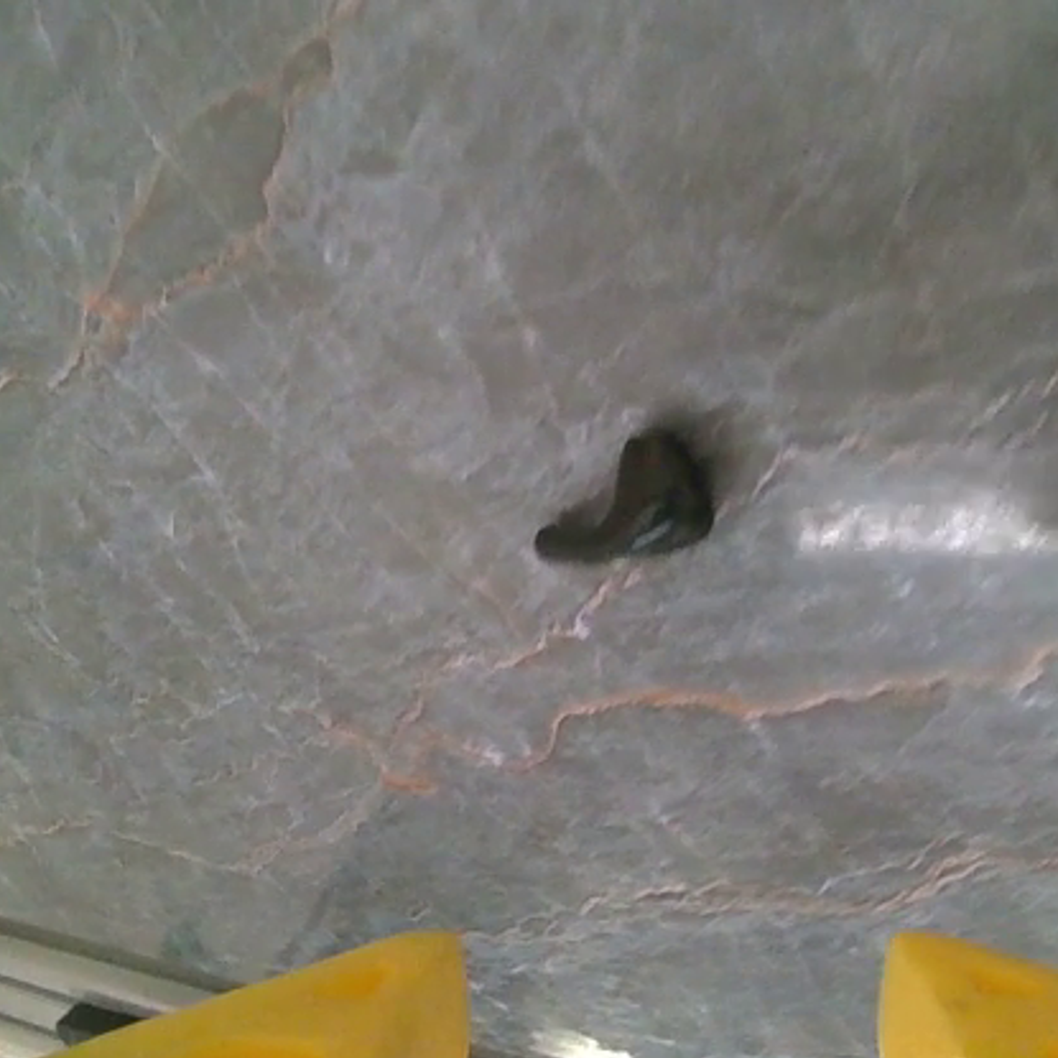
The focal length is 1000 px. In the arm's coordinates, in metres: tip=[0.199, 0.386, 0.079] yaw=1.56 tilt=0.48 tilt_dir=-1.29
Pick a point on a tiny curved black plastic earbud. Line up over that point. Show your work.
Tiny curved black plastic earbud: at (636, 503)
Going straight down, the gripper lands at: (867, 641)
Gap right in the picture ≈ -0.031 m
Gap up in the picture ≈ 0.019 m
Picture right, in the arm's axes = (cos(yaw), sin(yaw)) = (cos(1.56), sin(1.56)) = (0.011, 1.000)
Picture up, in the arm's axes = (-sin(yaw), cos(yaw)) = (-1.000, 0.011)
Move = gap right · picture right + gap up · picture up = -0.031 · (0.011, 1.000) + 0.019 · (-1.000, 0.011) = (-0.019, -0.031) m
Goal = tip + move = (0.199, 0.386) + (-0.019, -0.031) = (0.180, 0.355) m
Length of the move = √((-0.019)² + (-0.031)²) = 0.036 m
Lined up to begin with (within 0.02 m)? 0.036 ≥ 0.02, so no
